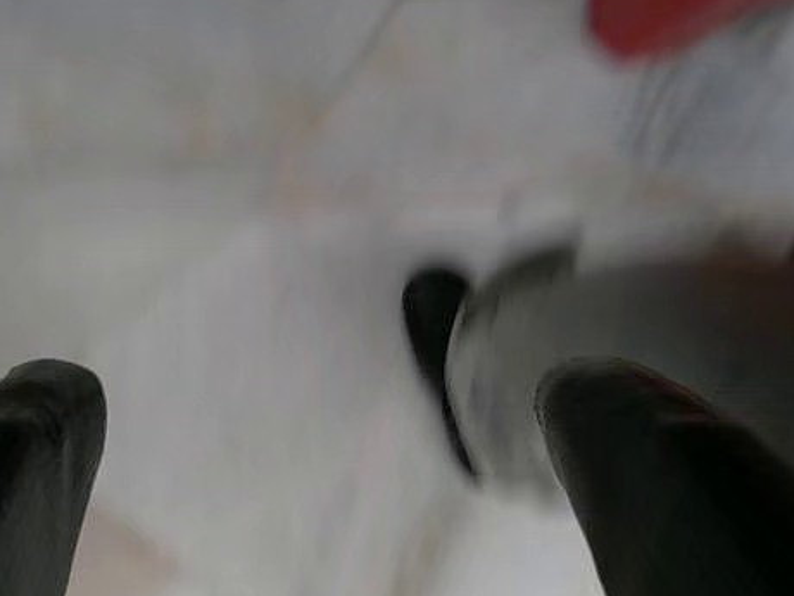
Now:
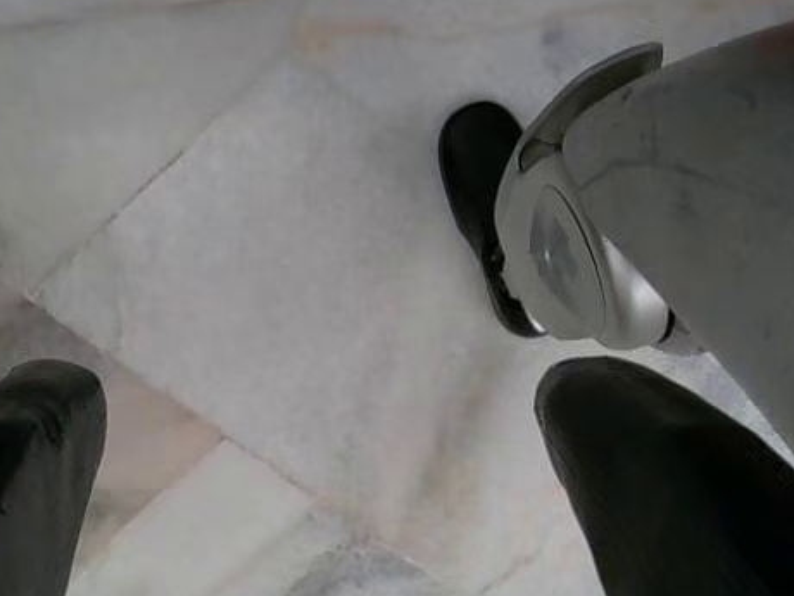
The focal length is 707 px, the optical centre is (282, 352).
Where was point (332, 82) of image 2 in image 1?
[305, 237]
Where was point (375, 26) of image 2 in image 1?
[347, 190]
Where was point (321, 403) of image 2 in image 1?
[282, 541]
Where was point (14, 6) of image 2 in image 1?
[9, 149]
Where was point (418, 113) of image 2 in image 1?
[385, 270]
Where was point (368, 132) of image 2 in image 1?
[337, 284]
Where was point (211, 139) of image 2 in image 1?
[187, 281]
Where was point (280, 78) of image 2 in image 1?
[256, 230]
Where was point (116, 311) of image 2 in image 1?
hidden
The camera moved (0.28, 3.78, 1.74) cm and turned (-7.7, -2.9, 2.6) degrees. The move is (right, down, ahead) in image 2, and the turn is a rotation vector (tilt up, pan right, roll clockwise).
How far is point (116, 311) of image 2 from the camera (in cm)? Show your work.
Match in image 1: hidden, so can't triangulate
Depth ≈ 64.3 cm
